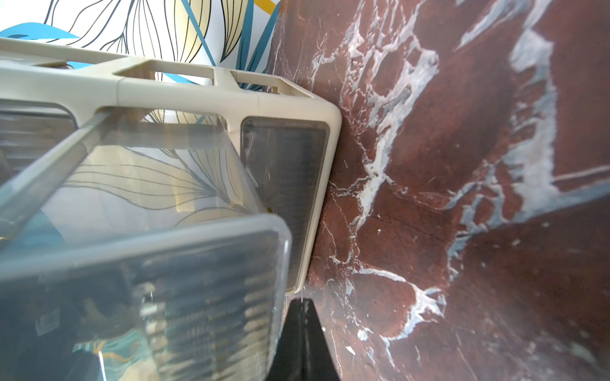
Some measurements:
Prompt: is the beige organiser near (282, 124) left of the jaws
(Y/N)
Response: Y

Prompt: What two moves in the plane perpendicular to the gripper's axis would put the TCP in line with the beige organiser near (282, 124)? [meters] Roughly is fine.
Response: Shift 0.01 m left and 0.06 m up.

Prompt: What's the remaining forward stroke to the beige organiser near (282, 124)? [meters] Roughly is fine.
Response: Estimated 0.09 m.

